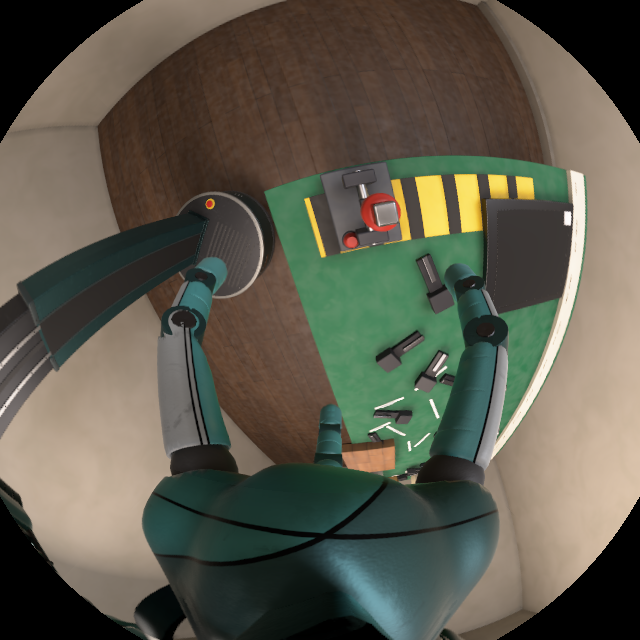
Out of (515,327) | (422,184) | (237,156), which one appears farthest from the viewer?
(237,156)

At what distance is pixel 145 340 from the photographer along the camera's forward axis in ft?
4.24

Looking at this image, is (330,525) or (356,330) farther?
(356,330)

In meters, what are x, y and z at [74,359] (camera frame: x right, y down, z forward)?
(-1.433, 0.231, 0.686)

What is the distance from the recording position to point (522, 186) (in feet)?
0.89

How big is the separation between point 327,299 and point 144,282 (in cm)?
65.6

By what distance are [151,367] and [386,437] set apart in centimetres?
163.4

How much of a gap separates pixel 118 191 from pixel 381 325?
1919 millimetres

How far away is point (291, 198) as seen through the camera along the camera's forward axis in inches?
14.38

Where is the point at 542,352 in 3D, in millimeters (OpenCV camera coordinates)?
(790, 115, 489)

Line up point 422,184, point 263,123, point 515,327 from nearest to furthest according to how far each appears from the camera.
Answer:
point 422,184, point 515,327, point 263,123

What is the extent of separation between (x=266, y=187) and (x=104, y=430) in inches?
68.19

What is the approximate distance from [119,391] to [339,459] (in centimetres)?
163.0

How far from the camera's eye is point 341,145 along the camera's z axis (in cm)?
82.3

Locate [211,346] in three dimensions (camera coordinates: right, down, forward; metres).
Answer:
(-0.838, 0.205, 1.552)

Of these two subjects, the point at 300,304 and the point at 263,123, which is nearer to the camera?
the point at 263,123

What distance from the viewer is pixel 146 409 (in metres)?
1.15

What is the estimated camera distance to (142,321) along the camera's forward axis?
1290mm

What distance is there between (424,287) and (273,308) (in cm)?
103.1

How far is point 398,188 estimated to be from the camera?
333 mm

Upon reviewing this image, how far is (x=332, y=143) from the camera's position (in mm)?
821

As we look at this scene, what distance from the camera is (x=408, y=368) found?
0.55 meters
